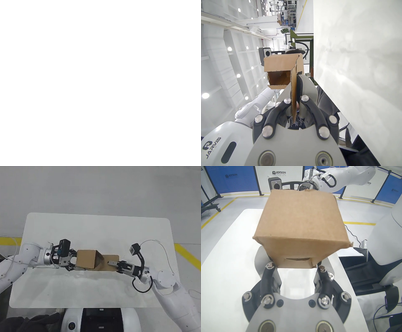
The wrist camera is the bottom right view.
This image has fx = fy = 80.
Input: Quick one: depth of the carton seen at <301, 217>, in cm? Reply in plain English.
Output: The carton seen at <301, 217> is at a depth of 6.7 centimeters.
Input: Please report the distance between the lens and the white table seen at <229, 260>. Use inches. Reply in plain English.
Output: Seen from the camera, the white table seen at <229, 260> lies at a depth of 11.8 inches.
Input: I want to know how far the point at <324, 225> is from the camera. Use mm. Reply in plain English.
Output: The distance from the camera to the point at <324, 225> is 64 millimeters.
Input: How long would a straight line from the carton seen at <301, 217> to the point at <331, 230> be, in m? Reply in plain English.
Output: As the crow flies, the carton seen at <301, 217> to the point at <331, 230> is 0.028 meters.
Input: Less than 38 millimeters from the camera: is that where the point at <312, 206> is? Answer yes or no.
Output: No
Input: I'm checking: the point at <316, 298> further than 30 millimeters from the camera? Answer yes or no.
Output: Yes
